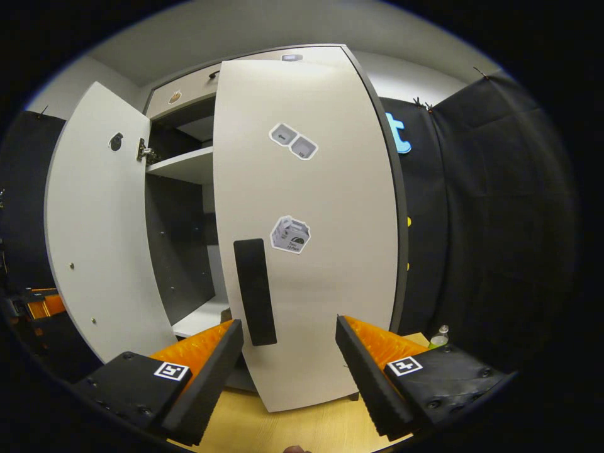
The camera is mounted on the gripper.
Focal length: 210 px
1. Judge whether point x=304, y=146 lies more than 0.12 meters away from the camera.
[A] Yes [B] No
[A]
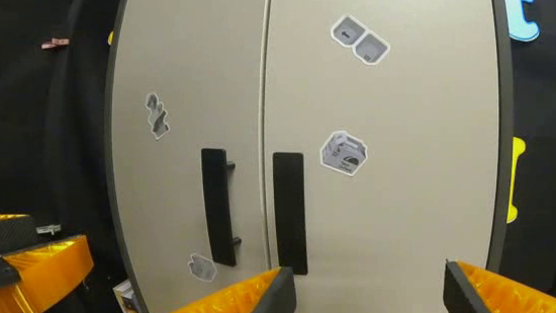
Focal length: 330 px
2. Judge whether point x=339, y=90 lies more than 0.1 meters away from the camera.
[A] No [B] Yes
[B]
